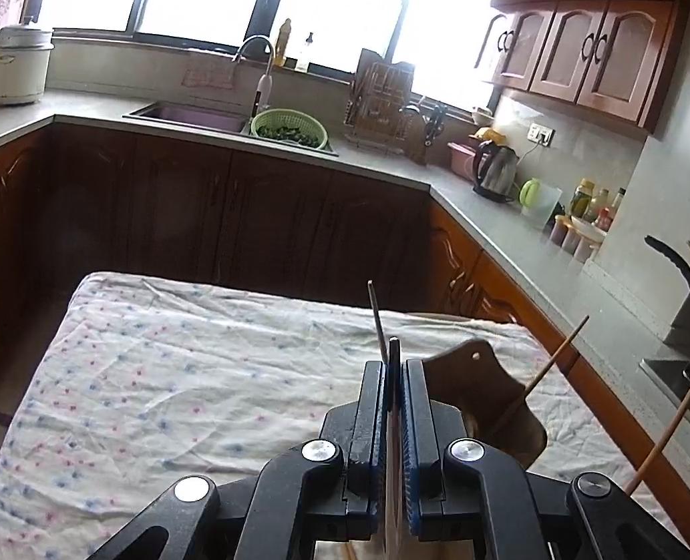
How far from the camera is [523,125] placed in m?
1.79

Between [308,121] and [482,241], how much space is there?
2.967ft

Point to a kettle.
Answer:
(496,169)

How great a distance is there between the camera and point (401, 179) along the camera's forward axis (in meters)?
1.41

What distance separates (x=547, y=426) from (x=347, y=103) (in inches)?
63.77

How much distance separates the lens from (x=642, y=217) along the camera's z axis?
87.3cm

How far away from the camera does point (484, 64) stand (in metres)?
1.68

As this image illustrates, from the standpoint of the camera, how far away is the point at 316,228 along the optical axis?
4.816ft

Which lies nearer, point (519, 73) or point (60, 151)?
point (60, 151)

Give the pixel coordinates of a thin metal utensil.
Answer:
(377, 316)

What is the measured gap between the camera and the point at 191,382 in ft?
1.43

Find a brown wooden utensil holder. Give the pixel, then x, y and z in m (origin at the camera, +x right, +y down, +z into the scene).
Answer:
(479, 370), at (0.115, 0.079, 0.337)

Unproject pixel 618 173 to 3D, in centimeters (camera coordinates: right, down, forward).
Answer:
(96.2, -37.7, 119.1)

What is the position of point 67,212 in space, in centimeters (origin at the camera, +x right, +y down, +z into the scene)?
(-103.7, -23.5, 126.1)

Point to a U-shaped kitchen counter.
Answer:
(383, 163)

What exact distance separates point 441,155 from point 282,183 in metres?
0.86

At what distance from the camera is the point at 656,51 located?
2.457 ft

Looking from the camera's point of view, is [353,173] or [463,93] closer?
[353,173]

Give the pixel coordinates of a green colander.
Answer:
(289, 133)

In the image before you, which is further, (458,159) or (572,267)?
(458,159)

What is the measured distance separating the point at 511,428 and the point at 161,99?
6.138 feet

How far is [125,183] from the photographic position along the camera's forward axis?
126.2 cm
